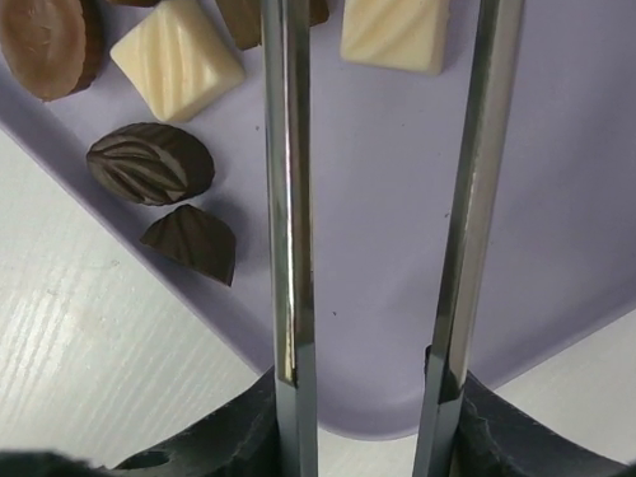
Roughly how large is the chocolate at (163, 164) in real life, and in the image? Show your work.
Physical size ≈ 3.7 cm
Edges: (87, 164), (214, 164)
Apparent size = 214 − 87 = 127 px
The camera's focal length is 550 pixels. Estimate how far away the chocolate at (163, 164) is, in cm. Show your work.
Distance = focal length × physical size / apparent size = 550 × 3.7 / 127 = 16.0 cm
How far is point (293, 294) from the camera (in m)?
0.088
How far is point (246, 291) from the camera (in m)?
0.192
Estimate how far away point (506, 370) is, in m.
0.184
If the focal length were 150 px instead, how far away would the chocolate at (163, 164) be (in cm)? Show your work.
Distance = focal length × physical size / apparent size = 150 × 3.7 / 127 = 4.4 cm
